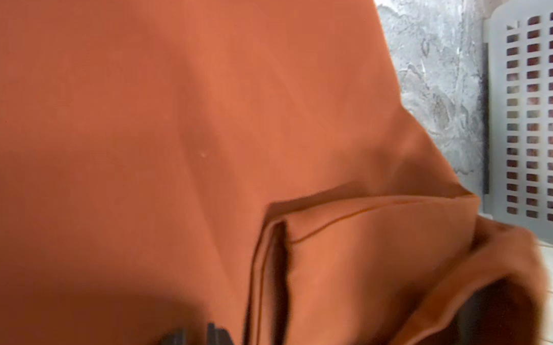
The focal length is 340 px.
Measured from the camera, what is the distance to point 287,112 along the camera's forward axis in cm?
12.7

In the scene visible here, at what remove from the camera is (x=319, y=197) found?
0.470 ft

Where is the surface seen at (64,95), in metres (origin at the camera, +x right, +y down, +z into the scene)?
(-0.045, -0.015, 0.064)

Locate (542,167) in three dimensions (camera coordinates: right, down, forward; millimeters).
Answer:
(215, -7, 348)

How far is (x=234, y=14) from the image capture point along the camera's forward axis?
10.5 centimetres

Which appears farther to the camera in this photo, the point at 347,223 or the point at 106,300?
the point at 347,223

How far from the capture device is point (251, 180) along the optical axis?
0.367 feet

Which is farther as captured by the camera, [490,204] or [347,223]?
[490,204]

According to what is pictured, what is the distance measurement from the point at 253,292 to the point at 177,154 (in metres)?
0.052

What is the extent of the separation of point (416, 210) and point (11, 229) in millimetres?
167

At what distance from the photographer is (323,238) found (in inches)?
5.39

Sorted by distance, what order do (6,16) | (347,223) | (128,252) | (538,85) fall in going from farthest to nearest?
(538,85) > (347,223) > (128,252) > (6,16)

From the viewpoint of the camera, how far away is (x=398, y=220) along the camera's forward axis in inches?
6.80

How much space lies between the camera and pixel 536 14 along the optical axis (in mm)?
328

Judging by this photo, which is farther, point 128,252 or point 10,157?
point 128,252

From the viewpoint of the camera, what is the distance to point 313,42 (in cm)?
14.3

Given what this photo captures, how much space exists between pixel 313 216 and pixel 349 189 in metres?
0.031

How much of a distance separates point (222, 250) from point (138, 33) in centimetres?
6.2

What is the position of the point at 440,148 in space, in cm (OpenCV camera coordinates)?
(11.3, -1.8, 28.1)

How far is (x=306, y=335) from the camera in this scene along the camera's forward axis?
0.131 metres

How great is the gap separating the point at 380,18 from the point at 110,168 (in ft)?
0.555

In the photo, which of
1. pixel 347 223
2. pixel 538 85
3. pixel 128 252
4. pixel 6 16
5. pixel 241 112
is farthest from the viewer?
pixel 538 85

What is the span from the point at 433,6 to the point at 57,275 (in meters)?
0.273
